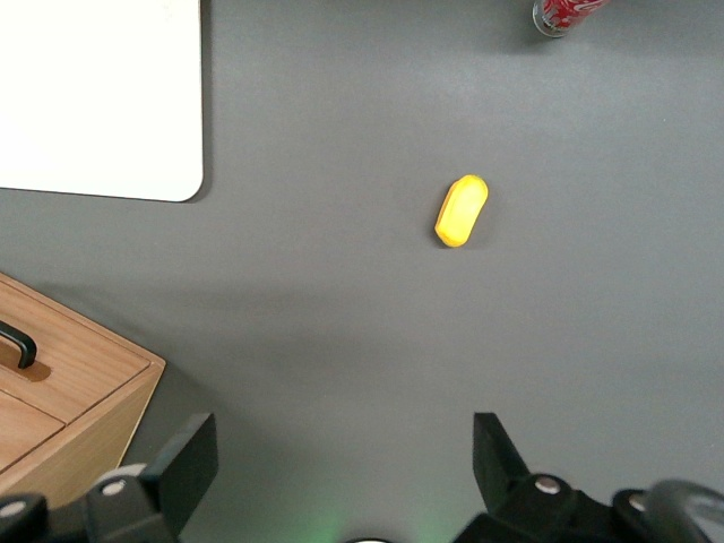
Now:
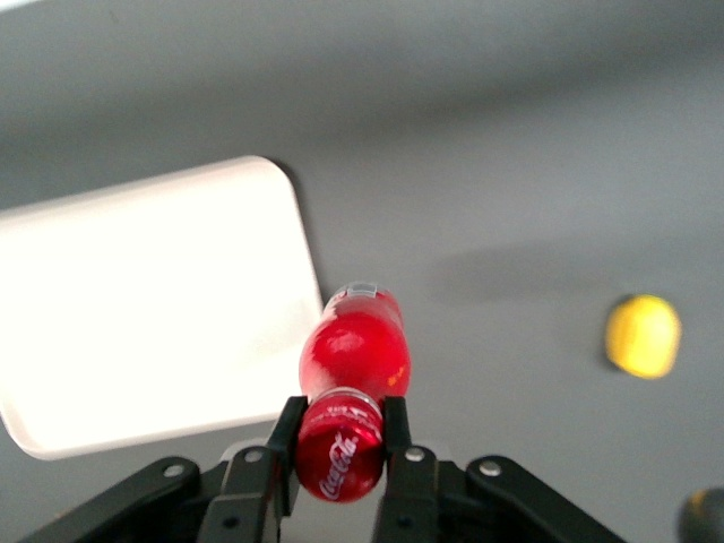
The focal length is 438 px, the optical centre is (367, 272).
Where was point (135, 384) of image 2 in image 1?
[24, 130]
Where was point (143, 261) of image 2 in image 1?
[56, 20]
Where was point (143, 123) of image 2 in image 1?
out of view
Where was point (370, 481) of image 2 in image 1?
moved
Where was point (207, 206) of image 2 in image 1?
out of view
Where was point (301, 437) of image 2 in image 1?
on the gripper
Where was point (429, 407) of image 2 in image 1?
[265, 225]
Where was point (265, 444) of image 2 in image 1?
on the gripper
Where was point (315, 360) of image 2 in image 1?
out of view
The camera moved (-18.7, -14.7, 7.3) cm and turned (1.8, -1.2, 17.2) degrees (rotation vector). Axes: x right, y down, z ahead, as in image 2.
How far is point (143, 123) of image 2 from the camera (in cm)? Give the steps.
In image 1: out of view, so can't triangulate
Depth ≈ 41.0 cm
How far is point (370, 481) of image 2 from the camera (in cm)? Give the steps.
In image 1: it moved, so can't triangulate
Depth ≈ 12.2 cm
